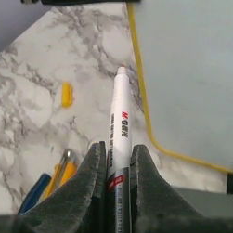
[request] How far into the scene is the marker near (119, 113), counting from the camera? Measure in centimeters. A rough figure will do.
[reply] 16 centimeters.
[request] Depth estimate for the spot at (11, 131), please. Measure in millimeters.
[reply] 562 millimeters.
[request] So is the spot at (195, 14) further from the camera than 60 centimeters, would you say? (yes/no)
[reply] No.
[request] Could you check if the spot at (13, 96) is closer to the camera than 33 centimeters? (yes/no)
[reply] No.
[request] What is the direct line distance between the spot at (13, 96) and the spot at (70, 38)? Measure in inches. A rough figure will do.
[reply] 5 inches.
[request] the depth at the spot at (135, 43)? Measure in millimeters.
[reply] 355 millimeters.
